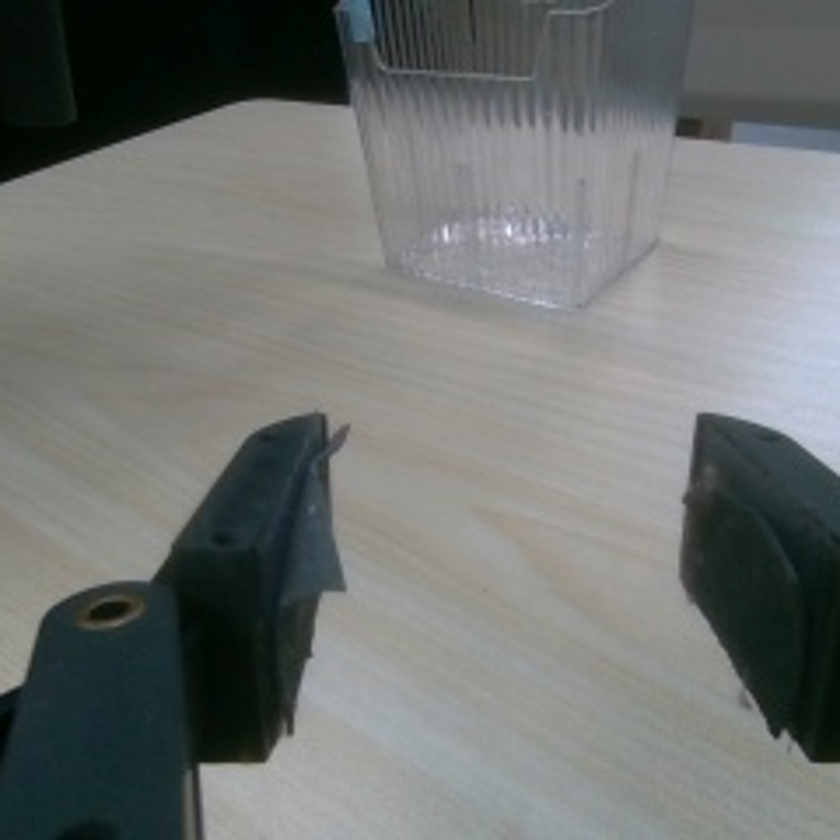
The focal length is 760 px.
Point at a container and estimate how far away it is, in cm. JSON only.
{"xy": [509, 92], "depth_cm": 25.5}
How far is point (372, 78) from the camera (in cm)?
28.4
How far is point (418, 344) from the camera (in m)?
0.283
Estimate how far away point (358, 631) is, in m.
0.180
